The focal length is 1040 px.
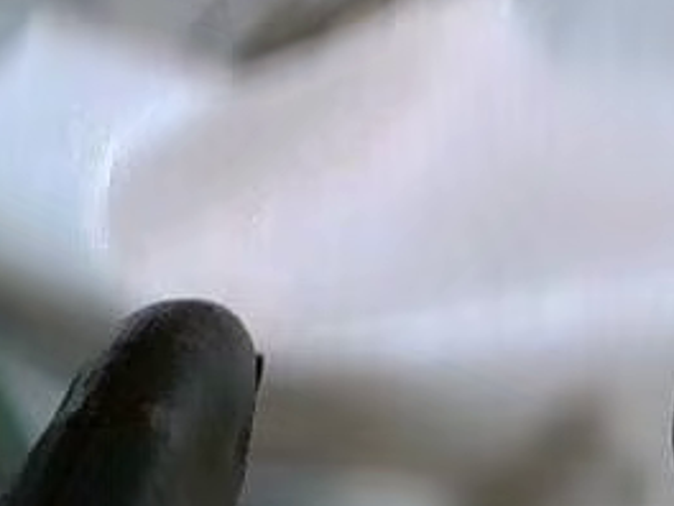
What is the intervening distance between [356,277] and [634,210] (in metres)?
0.038

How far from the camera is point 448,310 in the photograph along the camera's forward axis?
0.135 metres

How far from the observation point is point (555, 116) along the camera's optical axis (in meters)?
0.139

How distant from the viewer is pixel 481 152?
13.8 centimetres

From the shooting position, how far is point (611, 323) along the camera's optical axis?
136mm

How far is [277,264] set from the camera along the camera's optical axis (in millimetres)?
141

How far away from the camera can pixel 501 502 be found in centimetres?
16.1

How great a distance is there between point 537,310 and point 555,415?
18mm

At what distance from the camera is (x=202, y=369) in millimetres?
88

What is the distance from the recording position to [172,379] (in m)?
0.082

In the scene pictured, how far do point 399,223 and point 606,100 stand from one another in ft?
0.107

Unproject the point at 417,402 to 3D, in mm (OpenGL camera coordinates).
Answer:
(12, -21, -146)

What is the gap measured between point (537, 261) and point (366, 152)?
0.091 ft

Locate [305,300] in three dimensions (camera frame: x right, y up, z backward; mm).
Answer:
(-4, -7, -140)

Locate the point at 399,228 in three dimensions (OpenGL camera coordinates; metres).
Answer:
(0.008, 0.003, -0.139)

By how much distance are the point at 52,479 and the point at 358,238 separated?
7.6 centimetres

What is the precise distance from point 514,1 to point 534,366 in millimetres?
51

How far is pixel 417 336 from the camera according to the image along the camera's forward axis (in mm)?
137
